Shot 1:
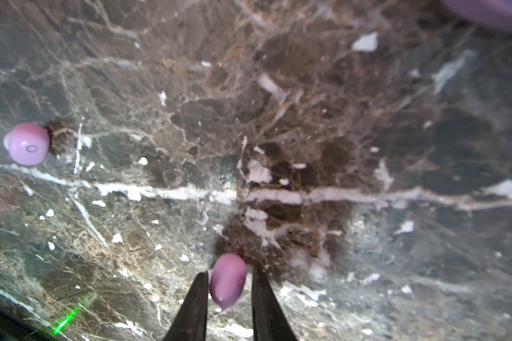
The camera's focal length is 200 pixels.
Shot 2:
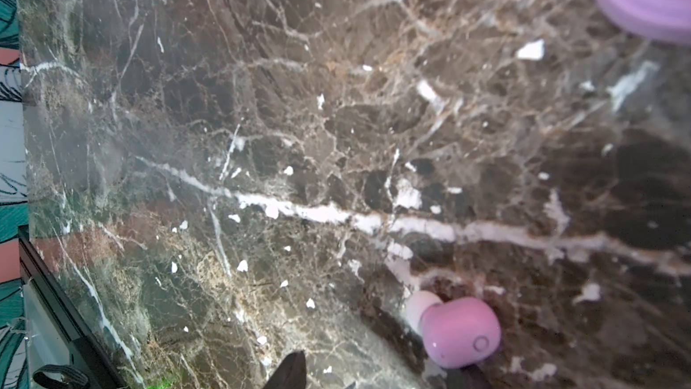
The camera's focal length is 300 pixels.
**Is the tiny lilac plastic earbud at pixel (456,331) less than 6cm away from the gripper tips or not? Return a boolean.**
True

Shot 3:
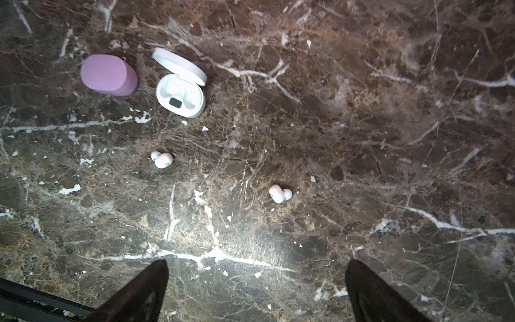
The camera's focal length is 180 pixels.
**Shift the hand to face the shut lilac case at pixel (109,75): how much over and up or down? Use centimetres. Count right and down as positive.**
[-17.2, -8.2]

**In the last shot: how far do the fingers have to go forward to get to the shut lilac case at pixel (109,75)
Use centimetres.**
17.9

